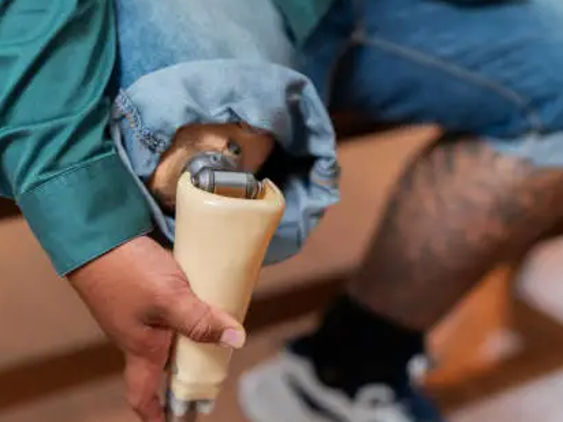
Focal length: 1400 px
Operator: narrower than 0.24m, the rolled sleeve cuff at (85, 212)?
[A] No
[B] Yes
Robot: [B] Yes
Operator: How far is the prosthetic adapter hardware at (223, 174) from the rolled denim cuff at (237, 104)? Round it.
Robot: 0.1m
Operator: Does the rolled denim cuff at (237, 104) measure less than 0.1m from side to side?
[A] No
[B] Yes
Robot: [A] No
